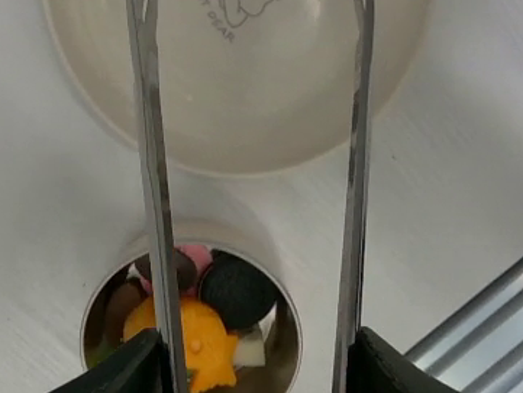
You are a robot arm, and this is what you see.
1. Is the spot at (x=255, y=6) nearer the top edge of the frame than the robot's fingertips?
yes
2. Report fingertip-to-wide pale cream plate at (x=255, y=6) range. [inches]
around 8.9 inches
